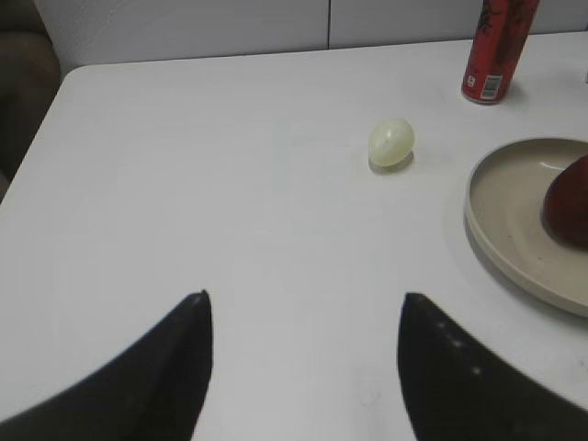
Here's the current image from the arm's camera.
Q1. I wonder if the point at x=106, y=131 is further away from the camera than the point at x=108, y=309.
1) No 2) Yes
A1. 2

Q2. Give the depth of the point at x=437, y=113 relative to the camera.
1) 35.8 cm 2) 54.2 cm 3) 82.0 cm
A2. 2

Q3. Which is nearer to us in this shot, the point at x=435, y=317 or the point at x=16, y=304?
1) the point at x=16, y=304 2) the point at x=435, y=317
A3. 2

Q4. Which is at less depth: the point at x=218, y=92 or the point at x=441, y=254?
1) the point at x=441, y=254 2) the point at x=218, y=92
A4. 1

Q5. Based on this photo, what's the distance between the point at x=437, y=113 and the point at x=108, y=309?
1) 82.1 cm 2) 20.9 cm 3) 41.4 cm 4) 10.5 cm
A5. 3

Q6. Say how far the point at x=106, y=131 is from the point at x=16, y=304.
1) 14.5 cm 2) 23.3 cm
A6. 2

